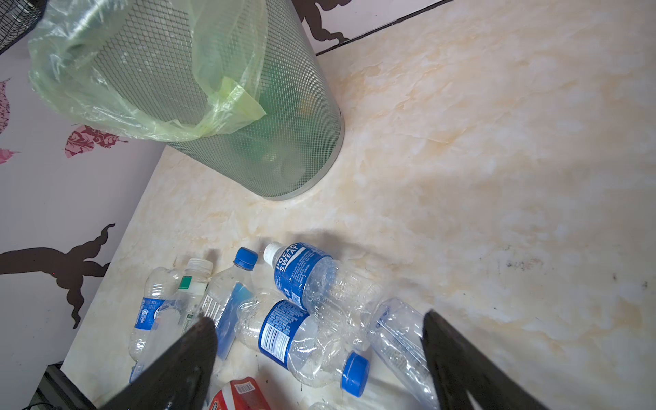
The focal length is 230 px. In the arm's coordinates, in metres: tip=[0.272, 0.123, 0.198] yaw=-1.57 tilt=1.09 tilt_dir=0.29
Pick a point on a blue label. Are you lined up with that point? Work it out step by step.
Blue label: pixel (283, 320)
Going straight down, the gripper lands at: (396, 335)
Gap right in the image ≈ -0.115 m
Gap up in the image ≈ 0.015 m
Image right, in the arm's axes = (cos(yaw), sin(yaw)) = (cos(-1.57), sin(-1.57)) = (0.001, -1.000)
Image up, in the arm's axes = (-sin(yaw), cos(yaw)) = (1.000, 0.001)
Move = gap right × image right + gap up × image up = -0.115 × (0.001, -1.000) + 0.015 × (1.000, 0.001) = (0.015, 0.115) m
New position = tip + move = (0.272, 0.123) + (0.015, 0.115) = (0.287, 0.238) m
Length of the move = √(0.015² + 0.115²) = 0.116 m
Lined up (within 0.02 m)? 0.116 ≥ 0.02, so no
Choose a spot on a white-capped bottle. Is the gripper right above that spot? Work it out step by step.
White-capped bottle: pixel (162, 282)
Going straight down, the gripper lands at: (396, 335)
Gap right in the image ≈ -0.367 m
Gap up in the image ≈ 0.078 m
Image right, in the arm's axes = (cos(yaw), sin(yaw)) = (cos(-1.57), sin(-1.57)) = (0.001, -1.000)
Image up, in the arm's axes = (-sin(yaw), cos(yaw)) = (1.000, 0.001)
Move = gap right × image right + gap up × image up = -0.367 × (0.001, -1.000) + 0.078 × (1.000, 0.001) = (0.078, 0.367) m
New position = tip + move = (0.272, 0.123) + (0.078, 0.367) = (0.350, 0.490) m
Length of the move = √(0.078² + 0.367²) = 0.375 m
Lined up (within 0.02 m)? 0.375 ≥ 0.02, so no
